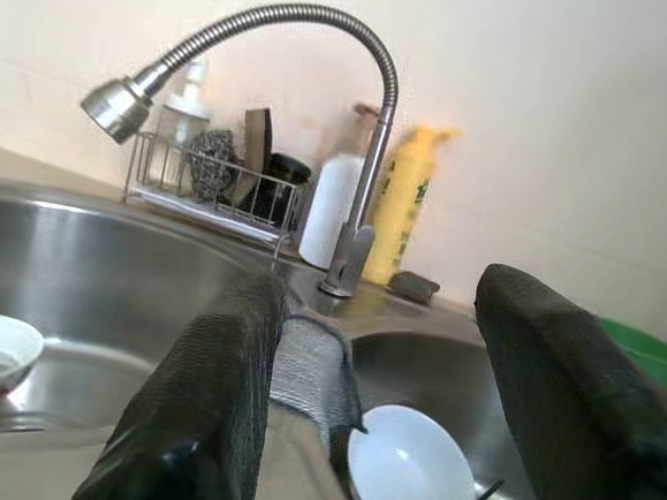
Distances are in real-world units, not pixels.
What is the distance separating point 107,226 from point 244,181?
151 mm

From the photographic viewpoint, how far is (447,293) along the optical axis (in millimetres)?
572

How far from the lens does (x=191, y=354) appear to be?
0.213 feet

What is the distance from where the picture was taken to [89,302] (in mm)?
494

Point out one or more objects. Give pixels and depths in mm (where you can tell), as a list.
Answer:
- wire rack (219, 172)
- grey cloth (305, 370): 302 mm

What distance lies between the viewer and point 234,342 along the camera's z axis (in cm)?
6.7

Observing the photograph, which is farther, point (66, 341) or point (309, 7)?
point (66, 341)

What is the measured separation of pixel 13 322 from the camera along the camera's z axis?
1.524ft

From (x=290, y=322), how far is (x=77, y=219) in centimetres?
27.5

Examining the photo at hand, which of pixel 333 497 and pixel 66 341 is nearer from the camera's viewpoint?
pixel 333 497

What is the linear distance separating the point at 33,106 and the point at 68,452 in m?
0.565

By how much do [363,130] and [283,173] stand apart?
0.330 feet

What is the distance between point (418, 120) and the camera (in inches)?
21.37

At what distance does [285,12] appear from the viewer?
1.242 ft

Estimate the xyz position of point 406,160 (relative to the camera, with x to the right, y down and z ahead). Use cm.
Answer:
(8.1, -9.9, 51.7)

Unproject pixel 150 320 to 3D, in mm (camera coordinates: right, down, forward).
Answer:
(-196, 76, 501)

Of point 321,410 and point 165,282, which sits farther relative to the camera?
point 165,282

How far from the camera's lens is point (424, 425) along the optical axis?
45.4 cm
